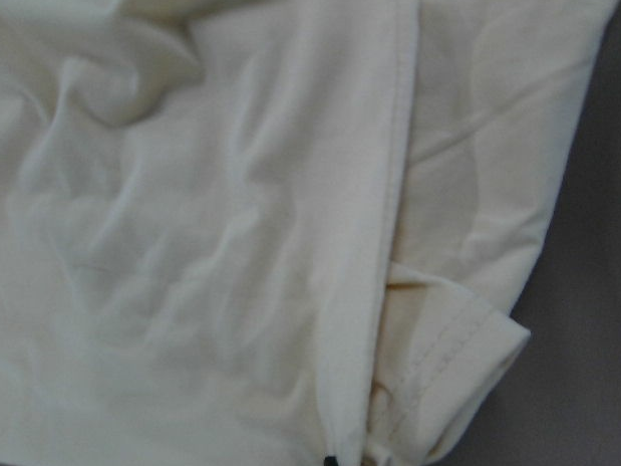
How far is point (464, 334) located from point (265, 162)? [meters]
0.10 meters.

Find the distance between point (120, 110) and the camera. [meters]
0.21 meters.

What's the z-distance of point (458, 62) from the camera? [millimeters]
185 millimeters.

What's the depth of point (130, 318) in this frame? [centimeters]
21 centimeters.

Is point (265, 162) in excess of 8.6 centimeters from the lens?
Yes.

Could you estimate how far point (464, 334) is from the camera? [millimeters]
159 millimeters.

